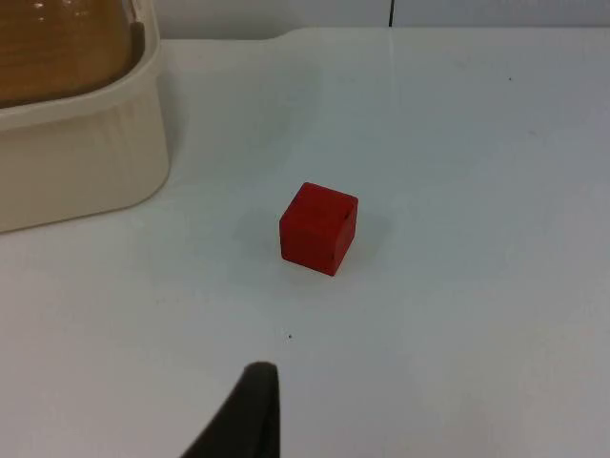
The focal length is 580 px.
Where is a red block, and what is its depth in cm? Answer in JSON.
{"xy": [317, 229], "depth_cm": 44.0}
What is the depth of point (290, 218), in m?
0.448
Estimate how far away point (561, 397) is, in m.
0.404
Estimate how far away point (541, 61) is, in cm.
67.8
